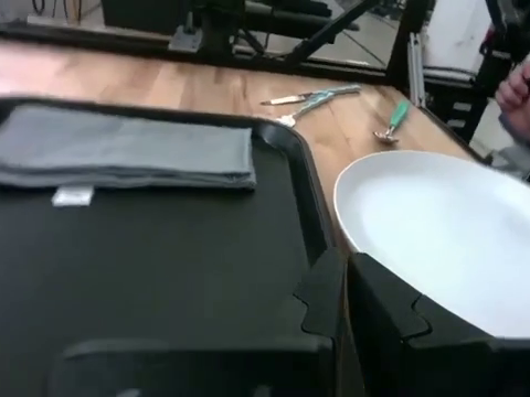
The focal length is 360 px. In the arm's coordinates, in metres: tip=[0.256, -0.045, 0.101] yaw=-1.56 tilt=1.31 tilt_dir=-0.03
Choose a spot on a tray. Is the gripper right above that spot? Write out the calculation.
Tray: at (123, 275)
Going straight down, the gripper lands: below the image
Error right in the image ~ -0.112 m
Error up in the image ~ 0.074 m
Image right, in the arm's axes = (cos(yaw), sin(yaw)) = (cos(-1.56), sin(-1.56)) = (0.011, -1.000)
Image up, in the arm's axes = (-sin(yaw), cos(yaw)) = (1.000, 0.011)
Move = error right * image right + error up * image up = -0.112 * (0.011, -1.000) + 0.074 * (1.000, 0.011) = (0.073, 0.113) m
Target = tip + move = (0.256, -0.045) + (0.073, 0.113) = (0.329, 0.068) m
Length of the move = sqrt(0.073**2 + 0.113**2) = 0.135 m
Lined up (within 0.02 m)? 0.135 >= 0.02, so no
